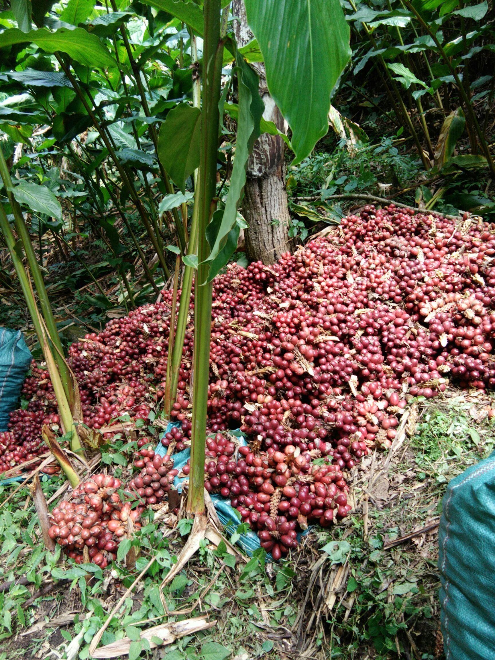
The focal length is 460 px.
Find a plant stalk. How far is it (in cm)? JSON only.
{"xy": [189, 270], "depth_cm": 98.3}
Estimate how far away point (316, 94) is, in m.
0.513
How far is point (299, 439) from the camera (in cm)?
95.7
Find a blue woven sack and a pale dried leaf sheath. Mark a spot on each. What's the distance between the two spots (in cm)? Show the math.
Blue woven sack: at (216, 498), depth ≈ 92.9 cm
Pale dried leaf sheath: at (41, 512), depth ≈ 87.6 cm
Difference in the image plane ≈ 32.7 cm
Depth difference = 92.9 - 87.6 = 5.3 cm
Distance = sqrt(difference in the image plane^2 + depth difference^2) = sqrt(32.7^2 + 5.3^2) = 33.1 cm
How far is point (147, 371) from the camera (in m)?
1.355
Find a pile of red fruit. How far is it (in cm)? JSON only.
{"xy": [94, 520], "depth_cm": 86.9}
